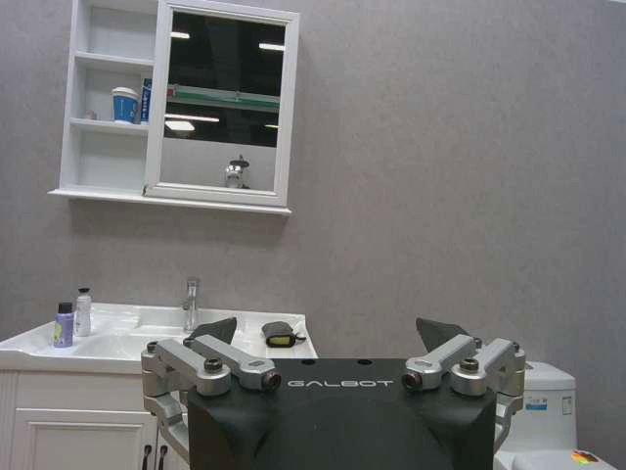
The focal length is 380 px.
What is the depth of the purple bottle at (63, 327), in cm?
104.1
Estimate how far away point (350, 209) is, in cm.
141.3
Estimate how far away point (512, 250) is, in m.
1.49
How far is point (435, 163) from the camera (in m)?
1.44
